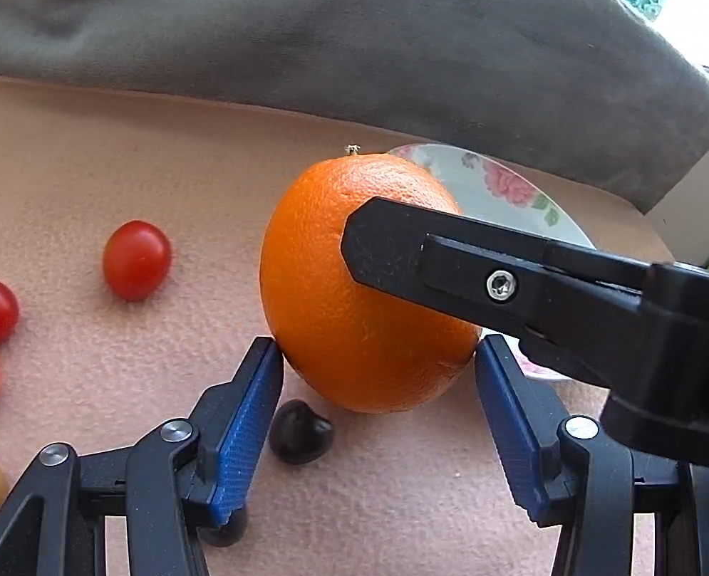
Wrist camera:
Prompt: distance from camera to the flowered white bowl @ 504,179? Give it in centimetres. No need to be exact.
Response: 30 cm

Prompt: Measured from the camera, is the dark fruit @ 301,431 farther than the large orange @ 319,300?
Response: Yes

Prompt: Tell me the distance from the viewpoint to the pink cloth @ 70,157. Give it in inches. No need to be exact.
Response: 8 in

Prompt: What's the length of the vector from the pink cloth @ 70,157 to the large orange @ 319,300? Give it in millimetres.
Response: 191 mm

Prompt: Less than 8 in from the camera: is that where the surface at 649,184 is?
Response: No

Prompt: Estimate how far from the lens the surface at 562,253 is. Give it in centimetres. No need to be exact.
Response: 6 cm

